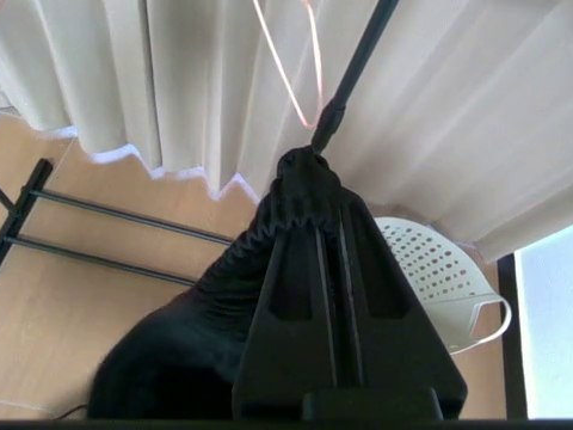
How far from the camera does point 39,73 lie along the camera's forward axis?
1.108 meters

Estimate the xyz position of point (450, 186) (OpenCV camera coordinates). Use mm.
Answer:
(489, -82, 1135)

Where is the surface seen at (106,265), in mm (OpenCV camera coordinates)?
(-541, 155, 1194)

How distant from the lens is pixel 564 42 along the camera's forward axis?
0.682m

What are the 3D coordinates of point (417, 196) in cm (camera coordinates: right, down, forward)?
(41.5, -5.7, 121.3)

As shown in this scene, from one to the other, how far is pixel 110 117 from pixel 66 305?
56.9 centimetres

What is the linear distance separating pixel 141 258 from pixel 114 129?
1.388 ft

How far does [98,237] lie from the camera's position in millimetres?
1229

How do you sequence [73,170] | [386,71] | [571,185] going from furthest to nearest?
[73,170] > [571,185] > [386,71]

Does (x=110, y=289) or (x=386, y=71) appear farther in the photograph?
(x=110, y=289)

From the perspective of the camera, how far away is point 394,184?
3.830 feet

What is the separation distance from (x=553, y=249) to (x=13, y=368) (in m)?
1.647

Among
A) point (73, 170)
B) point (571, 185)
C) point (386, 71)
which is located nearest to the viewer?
point (386, 71)

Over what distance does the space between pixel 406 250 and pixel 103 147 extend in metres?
1.056

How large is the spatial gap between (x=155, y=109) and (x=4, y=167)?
0.612 m

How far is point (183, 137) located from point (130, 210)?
31.6cm

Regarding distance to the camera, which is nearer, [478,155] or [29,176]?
[478,155]

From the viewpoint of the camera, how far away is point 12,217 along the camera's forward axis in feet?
3.853

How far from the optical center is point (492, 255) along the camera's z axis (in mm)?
1419

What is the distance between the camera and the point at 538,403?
1172mm

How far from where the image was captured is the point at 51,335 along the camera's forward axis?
1.085 meters

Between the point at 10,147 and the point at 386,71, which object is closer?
the point at 386,71

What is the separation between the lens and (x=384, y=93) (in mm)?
867
